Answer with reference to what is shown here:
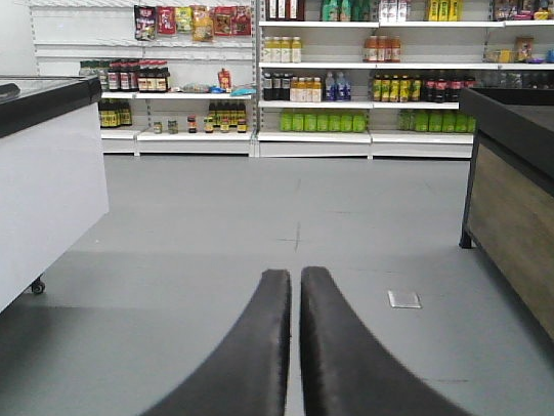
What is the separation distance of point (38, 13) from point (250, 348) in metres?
4.687

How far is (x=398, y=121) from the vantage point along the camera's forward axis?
13.396 feet

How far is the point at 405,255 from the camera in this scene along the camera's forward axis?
2.329 meters

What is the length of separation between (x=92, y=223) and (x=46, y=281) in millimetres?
486

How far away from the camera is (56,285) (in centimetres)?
209.5

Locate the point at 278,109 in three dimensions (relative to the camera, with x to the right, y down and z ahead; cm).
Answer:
(0.5, -80.4, 408.0)

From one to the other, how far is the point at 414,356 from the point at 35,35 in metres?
3.921

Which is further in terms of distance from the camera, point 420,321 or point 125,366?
point 420,321

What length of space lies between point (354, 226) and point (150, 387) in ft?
4.693

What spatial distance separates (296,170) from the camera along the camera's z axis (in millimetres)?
3599

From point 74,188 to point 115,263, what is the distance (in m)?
0.666

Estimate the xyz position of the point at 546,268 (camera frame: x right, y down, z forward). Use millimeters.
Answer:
(826, 187, 1558)

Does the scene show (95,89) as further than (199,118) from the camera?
No

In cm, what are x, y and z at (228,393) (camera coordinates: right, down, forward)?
(-0.6, 2.5, 7.0)

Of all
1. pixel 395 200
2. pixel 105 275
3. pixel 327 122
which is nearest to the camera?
pixel 105 275

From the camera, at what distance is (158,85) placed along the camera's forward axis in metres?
3.907

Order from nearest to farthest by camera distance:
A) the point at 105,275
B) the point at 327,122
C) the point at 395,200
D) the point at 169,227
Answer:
the point at 105,275
the point at 169,227
the point at 395,200
the point at 327,122

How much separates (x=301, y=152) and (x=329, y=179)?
1.951 ft

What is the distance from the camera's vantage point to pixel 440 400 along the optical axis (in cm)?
6.9

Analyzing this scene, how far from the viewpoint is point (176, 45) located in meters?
4.018

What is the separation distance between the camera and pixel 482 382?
1537 mm

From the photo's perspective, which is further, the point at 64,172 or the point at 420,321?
the point at 420,321

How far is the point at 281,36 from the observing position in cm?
395.9
